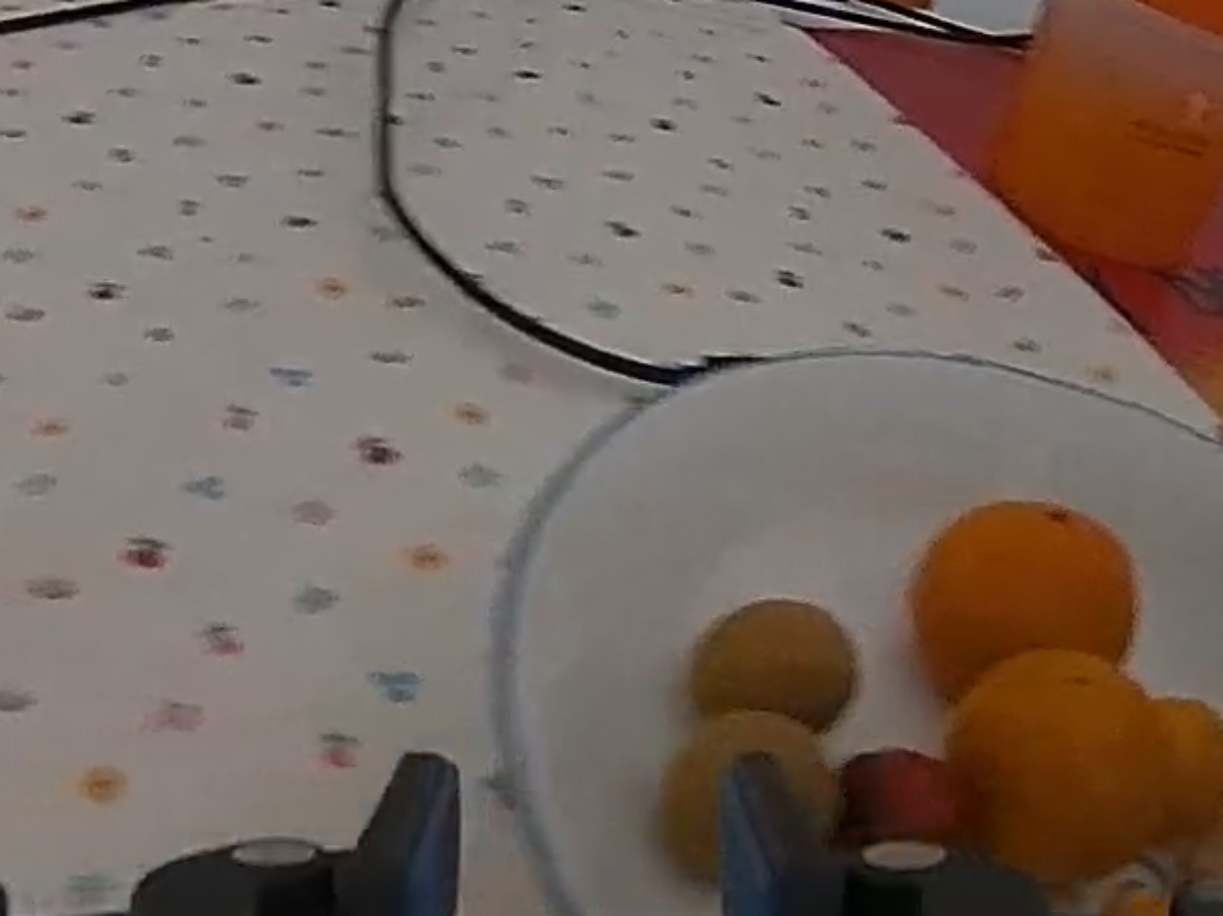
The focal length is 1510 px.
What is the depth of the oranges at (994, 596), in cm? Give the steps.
Real size ≈ 4.2 cm
Edges: (909, 618), (1130, 562)
Size in the image = √((1130 - 909)² + (618 - 562)²) = 228 px
Distance from the camera = focal length · real size / size in the image = 1510 · 4.2 / 228 = 27.8 cm
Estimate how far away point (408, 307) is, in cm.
34.4
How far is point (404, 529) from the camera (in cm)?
28.4
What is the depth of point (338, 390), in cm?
31.3
